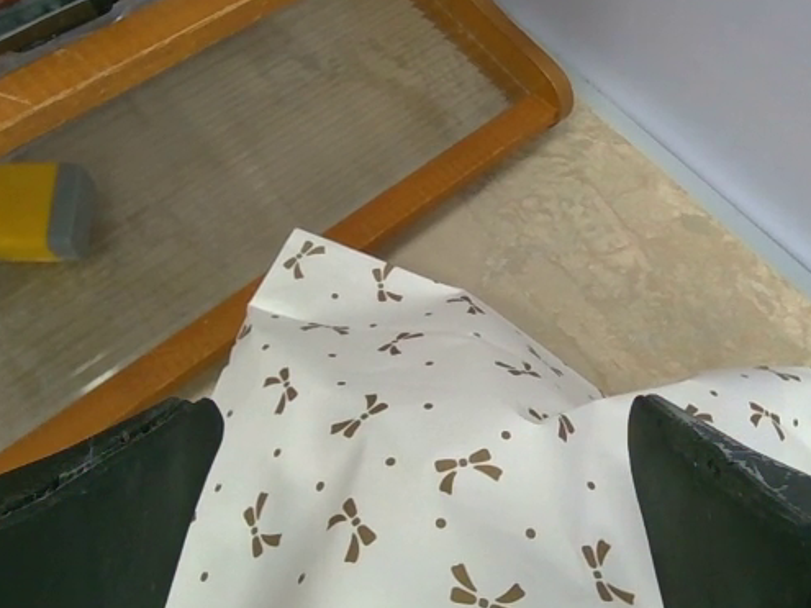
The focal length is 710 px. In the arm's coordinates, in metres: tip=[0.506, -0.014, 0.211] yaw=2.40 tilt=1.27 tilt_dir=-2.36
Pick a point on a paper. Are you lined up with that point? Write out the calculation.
Paper: pixel (418, 544)
Spot straight below the gripper: (397, 455)
Gap right in the picture ≈ 0.005 m
Gap up in the picture ≈ -0.024 m
Picture right, in the arm's axes = (cos(yaw), sin(yaw)) = (cos(2.40), sin(2.40)) = (-0.737, 0.675)
Picture up, in the arm's axes = (-sin(yaw), cos(yaw)) = (-0.675, -0.737)
Move = gap right × picture right + gap up × picture up = 0.005 × (-0.737, 0.675) + (-0.024) × (-0.675, -0.737) = (0.013, 0.021) m
New position = tip + move = (0.506, -0.014) + (0.013, 0.021) = (0.519, 0.007) m
Distance to move = √(0.013² + 0.021²) = 0.025 m
Lined up (within 0.02 m)? 0.025 ≥ 0.02, so no
